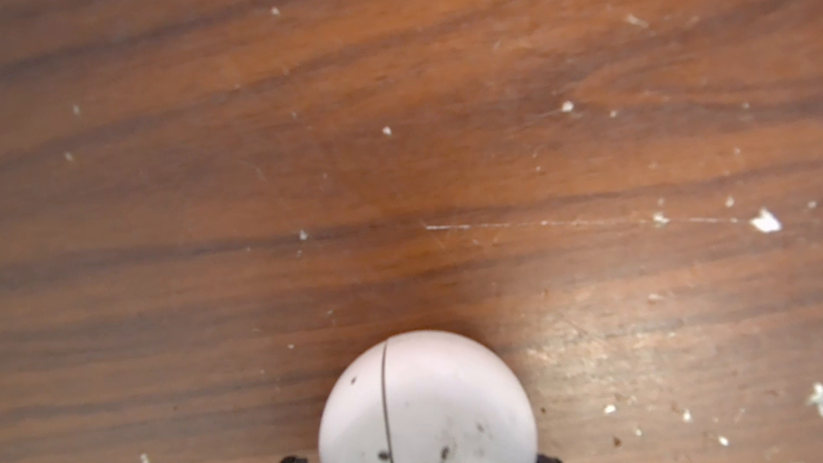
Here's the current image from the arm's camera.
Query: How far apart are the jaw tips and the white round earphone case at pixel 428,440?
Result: Looks like 0.022 m.
